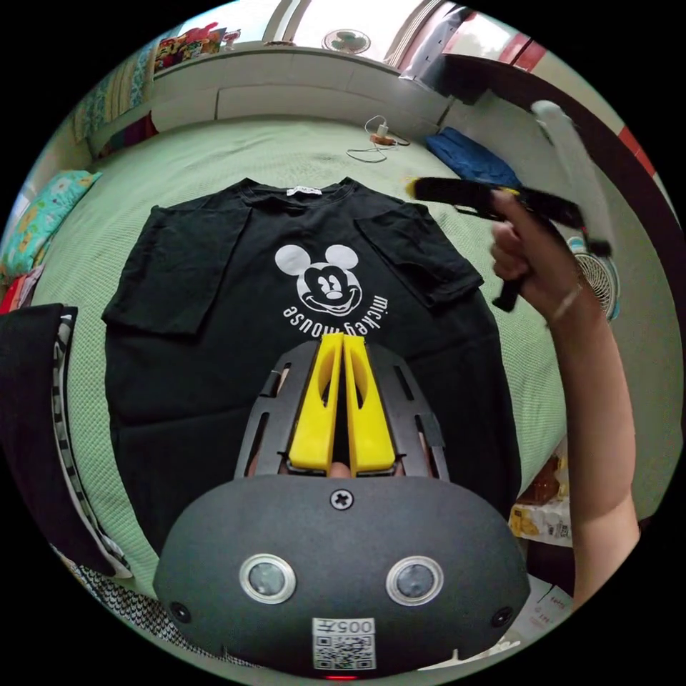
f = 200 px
Find out if the spot at pixel (279, 313) is farther than 10cm from the camera
Write 1 for yes and 0 for no.
1
How far does the camera sit from the spot at pixel (393, 260)? Tell me briefly.
The distance from the camera to the spot at pixel (393, 260) is 29.9cm.
What's the z-distance of the spot at pixel (211, 346) from the camera? Tell me briefly.
The depth of the spot at pixel (211, 346) is 19.7cm.
From the camera, how far is the spot at pixel (343, 229)? Tell me briefly.
The estimated depth of the spot at pixel (343, 229) from the camera is 30.2cm.
How far away does the spot at pixel (266, 351) sit from the point where this was shot? Tell me briefly.
Seen from the camera, the spot at pixel (266, 351) lies at a depth of 21.4cm.
In the actual world, the spot at pixel (414, 279) is how far from the spot at pixel (279, 313)? Tell me briefly.
From the spot at pixel (414, 279) to the spot at pixel (279, 313) it is 21.2cm.
i need the depth for the spot at pixel (414, 279)
Tell me briefly.
Looking through the camera, the spot at pixel (414, 279) is about 29.6cm away.
